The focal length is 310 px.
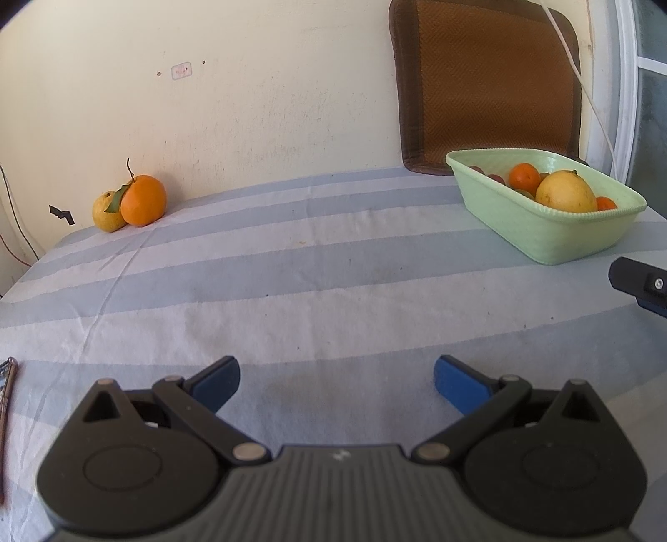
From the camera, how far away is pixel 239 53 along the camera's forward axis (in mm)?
347

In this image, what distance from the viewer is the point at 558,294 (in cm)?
18.5

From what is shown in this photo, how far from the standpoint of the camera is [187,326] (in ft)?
0.679

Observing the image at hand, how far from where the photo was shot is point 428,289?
0.209m

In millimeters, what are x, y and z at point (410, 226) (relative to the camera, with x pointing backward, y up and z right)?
(-281, 56, 65)

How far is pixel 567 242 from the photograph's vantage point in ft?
0.611

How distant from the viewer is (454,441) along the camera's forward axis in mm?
61

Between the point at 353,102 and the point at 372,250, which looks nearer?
the point at 372,250

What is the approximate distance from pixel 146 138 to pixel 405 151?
435mm

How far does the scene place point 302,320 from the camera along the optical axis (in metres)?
0.200

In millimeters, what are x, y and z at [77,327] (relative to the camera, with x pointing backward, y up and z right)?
(-220, -40, -257)

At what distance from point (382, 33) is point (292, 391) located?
18.82 inches

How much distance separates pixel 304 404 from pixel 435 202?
0.852ft

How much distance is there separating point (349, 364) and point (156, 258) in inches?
10.18

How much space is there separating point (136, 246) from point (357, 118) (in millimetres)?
370

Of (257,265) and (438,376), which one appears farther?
(257,265)

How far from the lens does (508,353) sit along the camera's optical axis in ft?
0.513

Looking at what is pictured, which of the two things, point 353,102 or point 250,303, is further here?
point 353,102

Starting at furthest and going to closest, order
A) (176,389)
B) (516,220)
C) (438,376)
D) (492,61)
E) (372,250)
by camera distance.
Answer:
(492,61) → (372,250) → (516,220) → (438,376) → (176,389)

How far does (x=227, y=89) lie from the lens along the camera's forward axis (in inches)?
15.01

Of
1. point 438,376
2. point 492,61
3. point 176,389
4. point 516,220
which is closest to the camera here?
point 176,389

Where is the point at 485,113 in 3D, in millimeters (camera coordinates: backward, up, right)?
(-412, 284, 236)

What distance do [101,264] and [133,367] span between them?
0.235 meters
